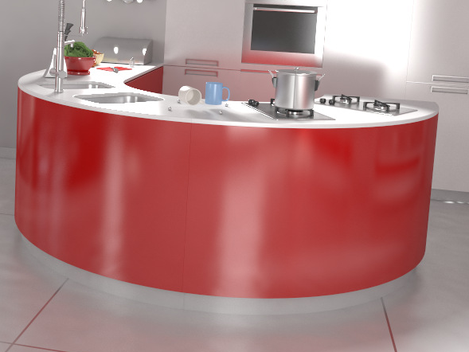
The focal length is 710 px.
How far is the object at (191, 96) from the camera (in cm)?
331.2
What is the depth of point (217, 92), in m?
3.326
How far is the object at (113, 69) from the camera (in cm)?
487.5
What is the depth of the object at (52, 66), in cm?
426.5
